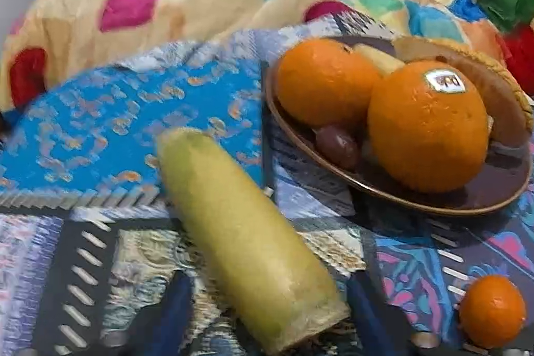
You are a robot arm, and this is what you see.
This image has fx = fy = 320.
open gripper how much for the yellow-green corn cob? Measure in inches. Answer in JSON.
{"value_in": 1.4}
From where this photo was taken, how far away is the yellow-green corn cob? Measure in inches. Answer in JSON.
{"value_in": 4.4}
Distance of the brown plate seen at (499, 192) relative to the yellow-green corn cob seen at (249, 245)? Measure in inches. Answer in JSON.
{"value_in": 5.8}
